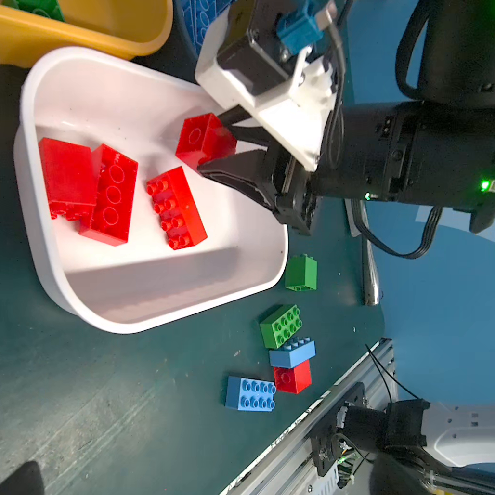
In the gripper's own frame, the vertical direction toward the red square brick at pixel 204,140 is up.
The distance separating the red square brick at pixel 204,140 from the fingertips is 0.222 m.
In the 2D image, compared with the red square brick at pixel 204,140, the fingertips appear lower.
